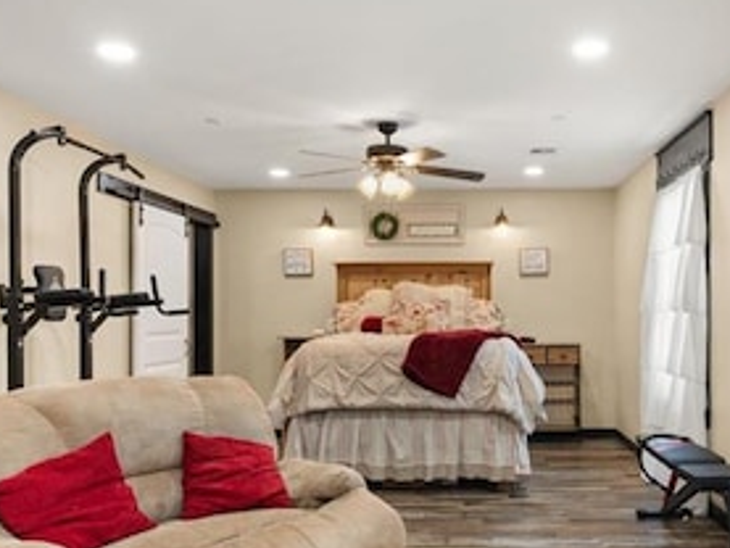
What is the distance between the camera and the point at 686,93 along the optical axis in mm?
4058

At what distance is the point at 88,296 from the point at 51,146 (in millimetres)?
1409

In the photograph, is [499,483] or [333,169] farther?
[333,169]

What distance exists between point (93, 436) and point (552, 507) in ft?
9.65

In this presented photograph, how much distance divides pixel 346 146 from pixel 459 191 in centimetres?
208

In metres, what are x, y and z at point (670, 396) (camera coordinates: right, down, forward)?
(2.22, 0.88, 4.84)

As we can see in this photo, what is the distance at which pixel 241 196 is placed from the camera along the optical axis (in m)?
7.80

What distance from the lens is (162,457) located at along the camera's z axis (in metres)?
3.01

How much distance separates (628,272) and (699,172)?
2305mm

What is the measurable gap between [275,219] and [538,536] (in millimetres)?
4732

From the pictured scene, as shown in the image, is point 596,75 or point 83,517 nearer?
point 83,517

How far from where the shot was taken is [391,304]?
701 cm

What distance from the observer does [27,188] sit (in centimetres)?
475

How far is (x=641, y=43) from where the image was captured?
338 centimetres

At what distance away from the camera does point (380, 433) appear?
5.30m

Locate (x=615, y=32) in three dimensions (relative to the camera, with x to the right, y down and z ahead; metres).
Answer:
(1.16, -1.08, 3.28)

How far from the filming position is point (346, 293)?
752 cm

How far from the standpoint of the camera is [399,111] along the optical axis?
4.67 meters

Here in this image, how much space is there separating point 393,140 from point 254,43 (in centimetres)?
192

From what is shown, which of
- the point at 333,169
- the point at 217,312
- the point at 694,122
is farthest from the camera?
the point at 217,312

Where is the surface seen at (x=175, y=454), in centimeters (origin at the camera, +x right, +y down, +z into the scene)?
(-76, 76, 305)

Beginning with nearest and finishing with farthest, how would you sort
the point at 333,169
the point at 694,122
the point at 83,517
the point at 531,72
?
the point at 83,517 < the point at 531,72 < the point at 694,122 < the point at 333,169
